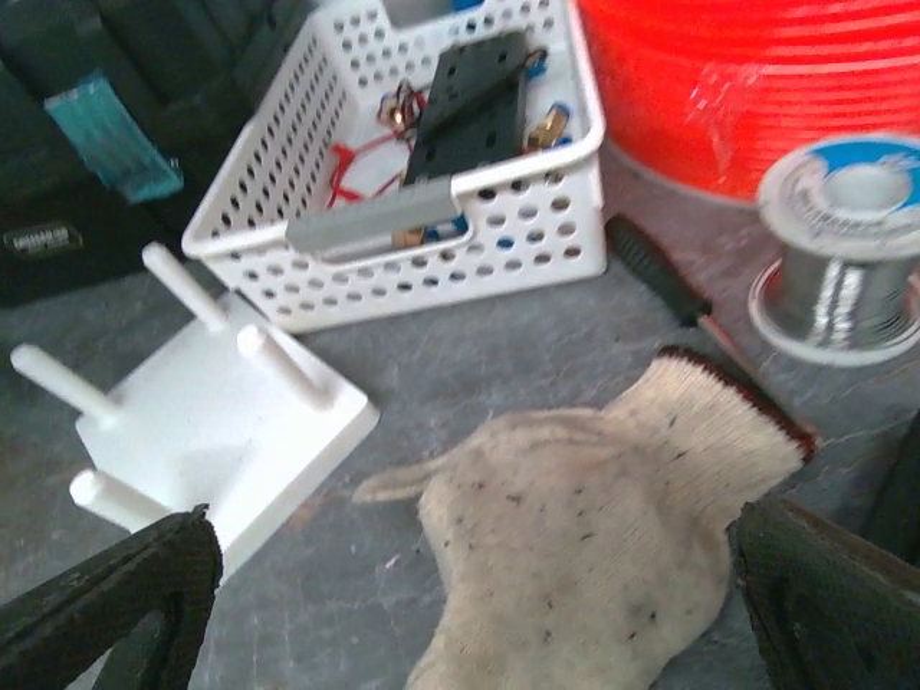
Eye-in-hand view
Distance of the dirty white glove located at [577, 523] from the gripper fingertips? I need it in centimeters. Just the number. 9.0
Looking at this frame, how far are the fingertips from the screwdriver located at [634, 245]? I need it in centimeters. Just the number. 20.9
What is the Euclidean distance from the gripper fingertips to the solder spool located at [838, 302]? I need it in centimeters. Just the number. 18.5
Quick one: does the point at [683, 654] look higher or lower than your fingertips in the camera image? lower
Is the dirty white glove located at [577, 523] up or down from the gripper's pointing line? down
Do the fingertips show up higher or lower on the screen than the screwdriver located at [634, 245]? lower
